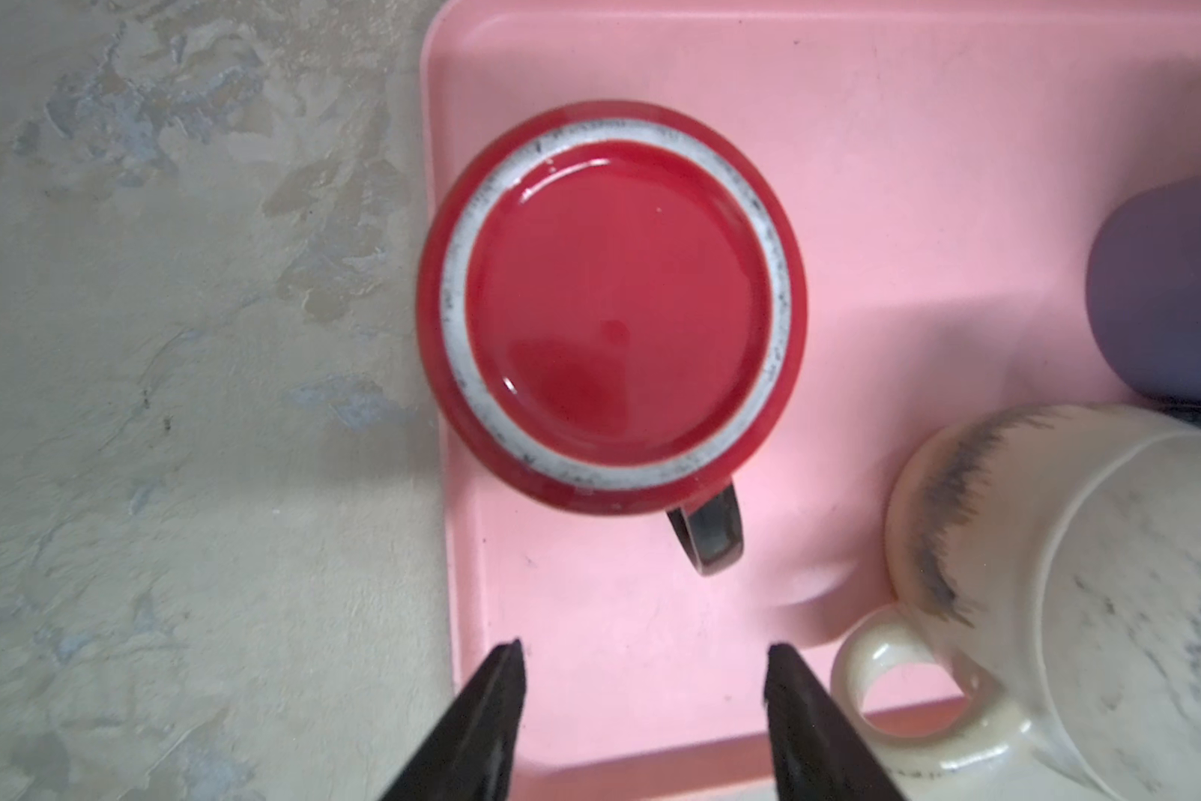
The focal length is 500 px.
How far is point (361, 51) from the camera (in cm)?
18.2
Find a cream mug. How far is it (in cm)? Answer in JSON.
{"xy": [1140, 602], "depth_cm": 11.4}
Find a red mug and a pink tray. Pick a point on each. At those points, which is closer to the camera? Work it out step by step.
Red mug: pixel (610, 300), depth ≈ 10.4 cm
Pink tray: pixel (951, 118), depth ≈ 20.6 cm
Comparison: 10.4 < 20.6
Answer: red mug
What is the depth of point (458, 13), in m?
0.18
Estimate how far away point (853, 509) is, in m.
0.19
